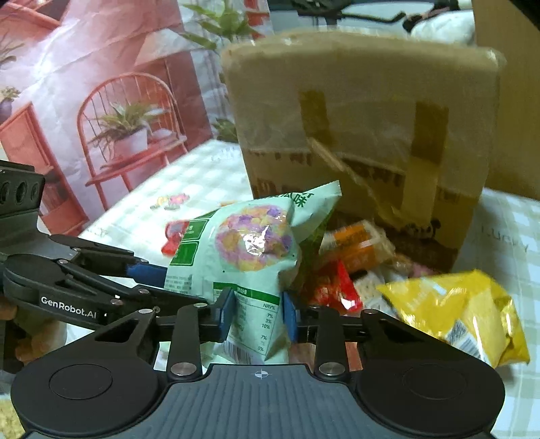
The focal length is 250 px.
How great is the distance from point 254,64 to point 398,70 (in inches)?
5.98

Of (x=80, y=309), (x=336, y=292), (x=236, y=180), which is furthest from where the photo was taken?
(x=236, y=180)

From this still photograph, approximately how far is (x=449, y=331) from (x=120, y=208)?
1.967 ft

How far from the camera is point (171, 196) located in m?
0.495

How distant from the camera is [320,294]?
19.4cm

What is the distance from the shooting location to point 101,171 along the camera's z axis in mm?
870

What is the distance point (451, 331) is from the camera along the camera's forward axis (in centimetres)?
13.7

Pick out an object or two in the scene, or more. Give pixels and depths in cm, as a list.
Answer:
- big cardboard box (364, 135): 21.4 cm
- yellow bag (461, 310): 13.9 cm

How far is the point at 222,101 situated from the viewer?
99.0cm

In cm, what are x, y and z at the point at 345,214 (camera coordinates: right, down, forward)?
(10.0, -2.6, 29.5)

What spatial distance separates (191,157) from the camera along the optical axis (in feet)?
2.078

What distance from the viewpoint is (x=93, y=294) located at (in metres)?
0.124

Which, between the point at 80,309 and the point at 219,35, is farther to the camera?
the point at 219,35

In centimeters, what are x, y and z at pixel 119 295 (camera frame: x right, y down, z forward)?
(-8.7, 3.6, 13.4)

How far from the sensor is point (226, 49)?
244mm

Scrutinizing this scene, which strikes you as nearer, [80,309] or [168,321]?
[168,321]

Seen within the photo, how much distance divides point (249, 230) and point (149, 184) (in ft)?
1.638

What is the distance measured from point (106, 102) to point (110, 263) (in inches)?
35.56
